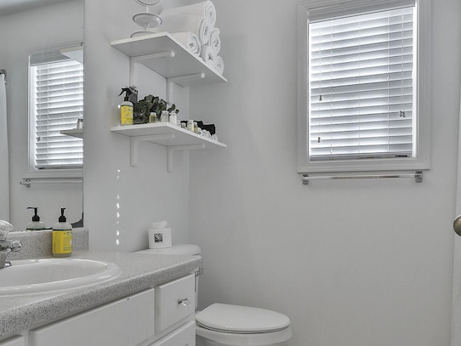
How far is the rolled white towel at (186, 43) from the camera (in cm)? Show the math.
Endpoints: (168, 33), (199, 56)
Real span ≈ 19.5 cm
Span in pixels = √((199 − 168)² + (56 − 33)²) = 39 px
Focal length ≈ 420 px
Depth = focal length × real span / span in pixels = 420 × 19.5 / 39 = 210.0 cm
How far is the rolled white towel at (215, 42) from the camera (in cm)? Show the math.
Endpoints: (215, 27), (215, 55)
Real span ≈ 16.2 cm
Span in pixels = 55 − 27 = 28 px
Depth = focal length × real span / span in pixels = 420 × 16.2 / 28 = 243.0 cm
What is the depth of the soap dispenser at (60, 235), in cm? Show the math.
Endpoints: (62, 208), (62, 257)
Real span ≈ 17.9 cm
Span in pixels = 257 − 208 = 49 px
Depth = focal length × real span / span in pixels = 420 × 17.9 / 49 = 153.4 cm
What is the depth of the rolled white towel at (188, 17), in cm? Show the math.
Endpoints: (161, 24), (216, 13)
Real span ≈ 30.9 cm
Span in pixels = √((216 − 161)² + (24 − 13)²) = 56 px
Depth = focal length × real span / span in pixels = 420 × 30.9 / 56 = 231.8 cm
